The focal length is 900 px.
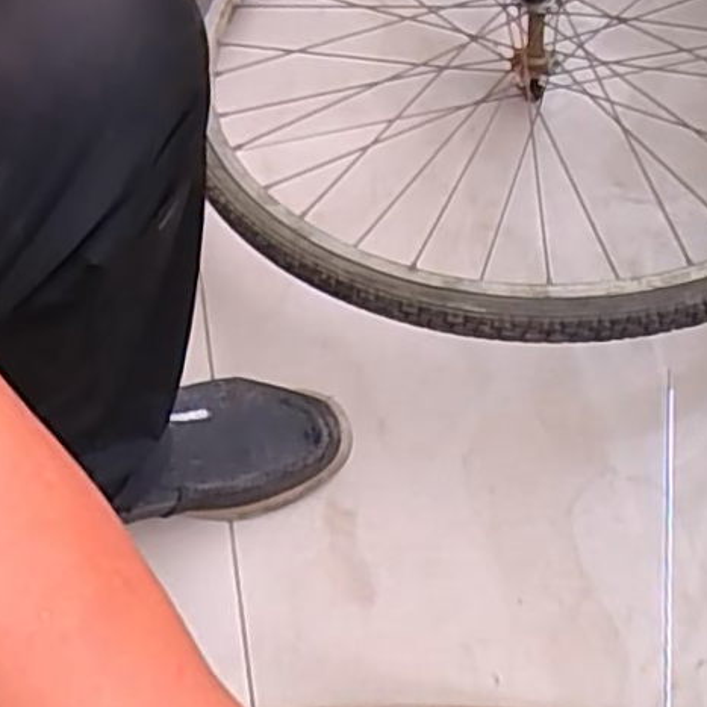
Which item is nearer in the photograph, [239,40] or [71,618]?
[71,618]

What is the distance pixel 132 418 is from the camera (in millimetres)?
567

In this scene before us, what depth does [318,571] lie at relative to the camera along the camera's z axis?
68.1 cm

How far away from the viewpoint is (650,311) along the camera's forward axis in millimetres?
571

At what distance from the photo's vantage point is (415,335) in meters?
0.724

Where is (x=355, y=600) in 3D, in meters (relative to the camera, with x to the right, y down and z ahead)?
(0.002, 0.177, 0.672)

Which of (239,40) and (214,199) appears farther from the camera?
(239,40)

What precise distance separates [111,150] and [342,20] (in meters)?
0.504

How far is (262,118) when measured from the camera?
2.489 ft

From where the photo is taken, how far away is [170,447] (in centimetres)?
65.1

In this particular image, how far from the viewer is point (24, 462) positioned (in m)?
0.269

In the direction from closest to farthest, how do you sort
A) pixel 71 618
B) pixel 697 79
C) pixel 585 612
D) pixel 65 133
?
pixel 71 618
pixel 65 133
pixel 585 612
pixel 697 79

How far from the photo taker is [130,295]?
0.462 m

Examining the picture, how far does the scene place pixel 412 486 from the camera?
27.49 inches

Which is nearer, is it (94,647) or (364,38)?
(94,647)

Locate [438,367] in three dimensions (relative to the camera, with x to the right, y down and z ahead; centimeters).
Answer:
(6.8, 1.0, 72.2)

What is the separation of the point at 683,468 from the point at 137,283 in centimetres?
43.2

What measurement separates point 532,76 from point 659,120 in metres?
0.118

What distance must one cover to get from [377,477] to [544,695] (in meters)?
0.191

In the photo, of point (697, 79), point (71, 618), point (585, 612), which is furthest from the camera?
point (697, 79)

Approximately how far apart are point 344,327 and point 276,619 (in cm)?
22.6

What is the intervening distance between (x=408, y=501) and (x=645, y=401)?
0.197 m

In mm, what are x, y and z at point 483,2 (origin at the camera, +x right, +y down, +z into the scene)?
(109, -295, 731)
